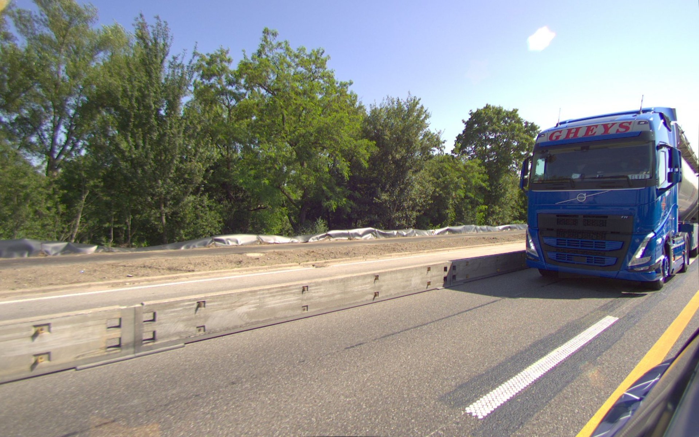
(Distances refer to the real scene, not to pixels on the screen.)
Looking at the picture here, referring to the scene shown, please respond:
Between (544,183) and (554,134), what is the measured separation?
1.13 metres

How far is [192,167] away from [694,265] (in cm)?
1753

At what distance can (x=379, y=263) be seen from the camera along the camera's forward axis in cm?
1099

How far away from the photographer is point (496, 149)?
3159cm

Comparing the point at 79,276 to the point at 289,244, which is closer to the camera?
the point at 79,276

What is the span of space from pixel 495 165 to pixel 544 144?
2603 centimetres

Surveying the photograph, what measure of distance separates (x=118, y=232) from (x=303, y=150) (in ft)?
28.3

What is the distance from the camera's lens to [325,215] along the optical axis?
75.1 feet

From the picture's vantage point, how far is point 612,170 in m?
8.49

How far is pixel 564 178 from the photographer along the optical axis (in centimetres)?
798

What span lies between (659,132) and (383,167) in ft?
59.3

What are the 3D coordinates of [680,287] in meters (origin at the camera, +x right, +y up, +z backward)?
(7.12, -1.49, -7.66)

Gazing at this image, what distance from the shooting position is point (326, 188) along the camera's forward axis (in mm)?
22287

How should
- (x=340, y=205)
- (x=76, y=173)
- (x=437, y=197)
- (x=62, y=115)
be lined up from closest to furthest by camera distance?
(x=76, y=173) < (x=340, y=205) < (x=437, y=197) < (x=62, y=115)

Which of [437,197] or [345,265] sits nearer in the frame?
[345,265]

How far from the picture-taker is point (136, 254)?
10.6m

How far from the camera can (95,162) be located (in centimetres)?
1358

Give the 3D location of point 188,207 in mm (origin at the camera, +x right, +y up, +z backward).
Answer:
(-6426, 283, -14840)

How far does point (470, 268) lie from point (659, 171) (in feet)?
12.8

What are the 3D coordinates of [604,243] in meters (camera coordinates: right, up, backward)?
(5.25, -0.57, -7.32)

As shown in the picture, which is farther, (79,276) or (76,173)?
(76,173)

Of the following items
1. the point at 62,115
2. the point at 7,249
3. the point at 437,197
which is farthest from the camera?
the point at 62,115

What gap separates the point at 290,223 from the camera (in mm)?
20244
